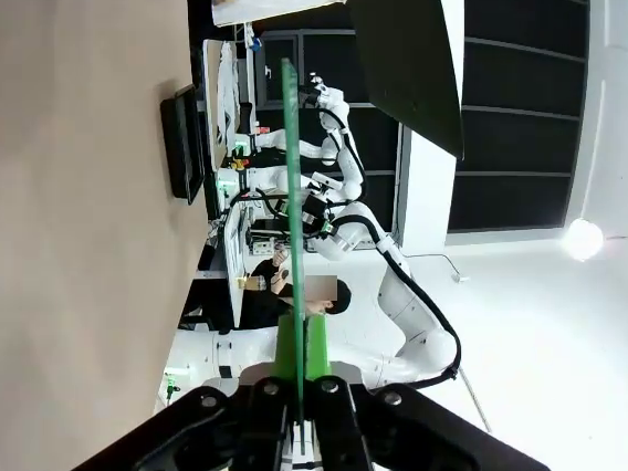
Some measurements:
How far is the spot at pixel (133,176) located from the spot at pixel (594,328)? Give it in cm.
Straight line: 494.2 cm.
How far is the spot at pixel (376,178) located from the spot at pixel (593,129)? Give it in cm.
Straight line: 333.4 cm.
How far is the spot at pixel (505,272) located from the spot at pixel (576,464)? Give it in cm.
Straight line: 283.0 cm.
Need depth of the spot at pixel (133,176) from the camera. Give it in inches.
I'd estimate 17.8 in.
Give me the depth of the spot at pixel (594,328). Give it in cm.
376.3 cm or so.
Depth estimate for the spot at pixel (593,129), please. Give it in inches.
About 182.2 in.
